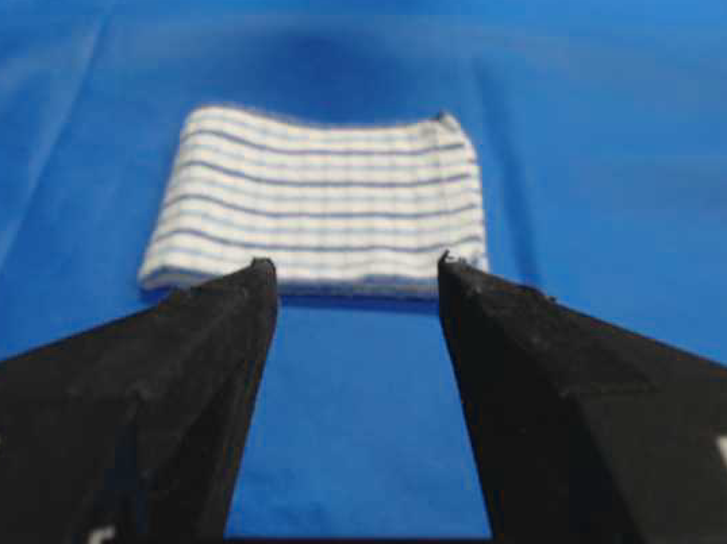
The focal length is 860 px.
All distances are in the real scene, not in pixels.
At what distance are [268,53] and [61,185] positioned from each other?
187 mm

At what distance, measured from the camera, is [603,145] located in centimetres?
54.7

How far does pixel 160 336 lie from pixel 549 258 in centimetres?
39.5

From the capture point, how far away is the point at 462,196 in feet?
1.588

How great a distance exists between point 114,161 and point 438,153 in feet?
0.648

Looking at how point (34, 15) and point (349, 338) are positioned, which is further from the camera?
point (34, 15)

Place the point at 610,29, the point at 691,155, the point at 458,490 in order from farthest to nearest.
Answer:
1. the point at 610,29
2. the point at 691,155
3. the point at 458,490

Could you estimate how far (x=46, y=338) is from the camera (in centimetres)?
42.2

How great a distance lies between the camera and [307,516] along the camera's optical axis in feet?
1.186

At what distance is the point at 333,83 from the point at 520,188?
0.158m

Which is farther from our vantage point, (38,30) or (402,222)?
(38,30)

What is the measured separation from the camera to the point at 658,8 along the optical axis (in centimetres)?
67.3

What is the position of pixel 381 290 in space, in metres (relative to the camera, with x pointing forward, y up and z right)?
(0.444, -0.010, 0.009)

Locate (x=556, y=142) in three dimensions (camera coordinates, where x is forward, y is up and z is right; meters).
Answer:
(0.548, 0.082, 0.122)

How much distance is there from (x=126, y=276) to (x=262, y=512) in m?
0.158

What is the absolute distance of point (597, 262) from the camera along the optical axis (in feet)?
1.553

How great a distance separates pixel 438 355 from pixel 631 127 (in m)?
0.236

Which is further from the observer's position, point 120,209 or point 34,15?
point 34,15

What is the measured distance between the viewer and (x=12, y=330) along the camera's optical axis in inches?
16.72

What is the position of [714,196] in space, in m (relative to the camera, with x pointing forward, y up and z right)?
(0.515, 0.045, 0.208)

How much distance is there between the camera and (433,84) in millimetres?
589

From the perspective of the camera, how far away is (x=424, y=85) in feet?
1.928

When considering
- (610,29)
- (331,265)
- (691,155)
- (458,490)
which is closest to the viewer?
(458,490)
